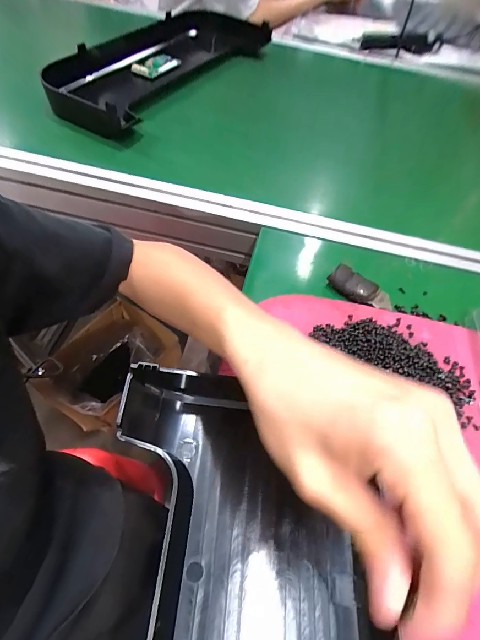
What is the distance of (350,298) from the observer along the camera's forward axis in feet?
1.226

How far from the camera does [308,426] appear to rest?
0.471 feet

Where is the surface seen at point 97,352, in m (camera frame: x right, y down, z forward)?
(-0.414, 0.094, 0.999)

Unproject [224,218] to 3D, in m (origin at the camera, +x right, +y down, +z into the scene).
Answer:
(-0.021, -0.132, 0.449)

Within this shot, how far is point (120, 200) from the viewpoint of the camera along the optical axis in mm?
473

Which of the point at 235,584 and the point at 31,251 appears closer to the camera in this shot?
the point at 235,584

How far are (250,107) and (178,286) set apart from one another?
19.36 inches

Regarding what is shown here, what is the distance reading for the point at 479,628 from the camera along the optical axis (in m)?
0.226

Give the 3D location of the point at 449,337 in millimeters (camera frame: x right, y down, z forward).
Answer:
(213, 18, 349)

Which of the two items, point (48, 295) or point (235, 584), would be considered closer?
point (235, 584)

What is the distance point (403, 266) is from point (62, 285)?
36.4 cm

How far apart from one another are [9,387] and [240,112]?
584mm

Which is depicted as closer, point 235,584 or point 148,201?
point 235,584

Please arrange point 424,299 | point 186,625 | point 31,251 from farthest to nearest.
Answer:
point 424,299
point 31,251
point 186,625

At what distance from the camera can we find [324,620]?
22.0 centimetres

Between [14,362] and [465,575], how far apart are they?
0.317 m

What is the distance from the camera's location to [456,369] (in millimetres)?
331

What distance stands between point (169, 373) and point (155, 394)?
0.108 feet

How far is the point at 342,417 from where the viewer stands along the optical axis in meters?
0.133

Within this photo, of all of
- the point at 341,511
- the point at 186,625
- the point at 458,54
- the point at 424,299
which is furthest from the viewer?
the point at 458,54

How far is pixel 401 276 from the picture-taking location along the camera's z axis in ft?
1.309

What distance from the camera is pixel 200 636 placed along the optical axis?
0.208m
